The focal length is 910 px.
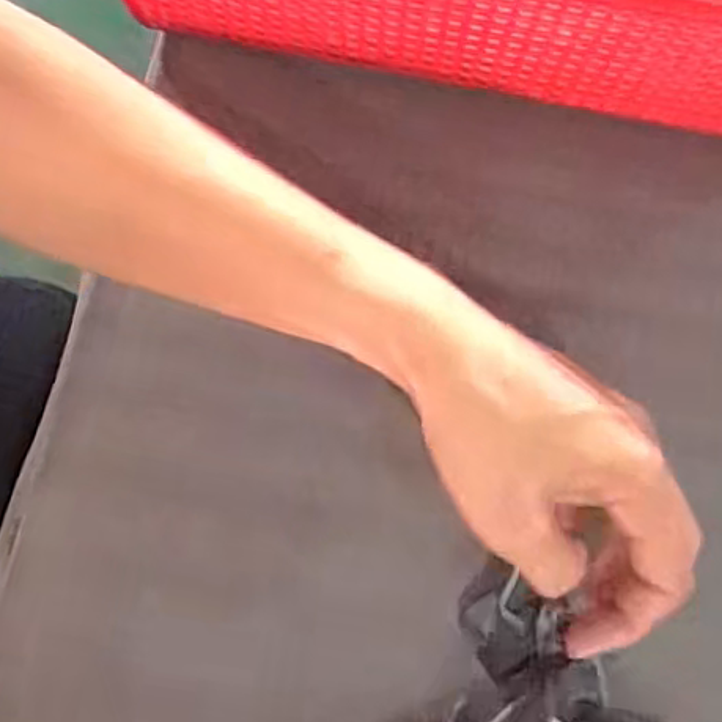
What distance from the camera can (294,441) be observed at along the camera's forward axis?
1.211 feet

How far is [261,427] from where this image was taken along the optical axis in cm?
37.0

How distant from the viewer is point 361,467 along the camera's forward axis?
1.202ft

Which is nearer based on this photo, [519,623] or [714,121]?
[519,623]

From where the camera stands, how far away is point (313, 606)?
36.1cm

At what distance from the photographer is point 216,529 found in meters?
0.365

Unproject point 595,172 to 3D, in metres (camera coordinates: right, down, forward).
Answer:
(0.107, -0.087, 0.408)

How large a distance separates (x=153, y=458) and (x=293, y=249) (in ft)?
0.419

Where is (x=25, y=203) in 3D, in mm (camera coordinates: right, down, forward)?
(-110, -52, 293)

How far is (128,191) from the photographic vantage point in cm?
28.3

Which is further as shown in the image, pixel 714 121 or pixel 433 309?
pixel 714 121

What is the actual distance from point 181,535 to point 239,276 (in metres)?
0.120

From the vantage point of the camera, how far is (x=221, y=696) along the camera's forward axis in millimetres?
353

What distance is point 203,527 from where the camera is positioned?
1.198 feet

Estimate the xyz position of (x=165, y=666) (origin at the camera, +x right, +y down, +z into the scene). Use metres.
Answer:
(-0.071, 0.107, 0.354)

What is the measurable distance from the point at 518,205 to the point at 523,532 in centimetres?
17.2

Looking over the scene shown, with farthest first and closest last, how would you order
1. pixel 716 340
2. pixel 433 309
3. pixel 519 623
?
pixel 716 340 → pixel 519 623 → pixel 433 309

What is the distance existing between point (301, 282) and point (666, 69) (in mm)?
191

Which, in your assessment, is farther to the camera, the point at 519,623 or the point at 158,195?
the point at 519,623

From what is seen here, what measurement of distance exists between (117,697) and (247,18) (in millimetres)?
275

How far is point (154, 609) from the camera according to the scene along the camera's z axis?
35.9 centimetres

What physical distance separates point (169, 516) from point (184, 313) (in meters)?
0.078

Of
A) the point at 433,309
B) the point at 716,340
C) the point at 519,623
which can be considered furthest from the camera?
the point at 716,340
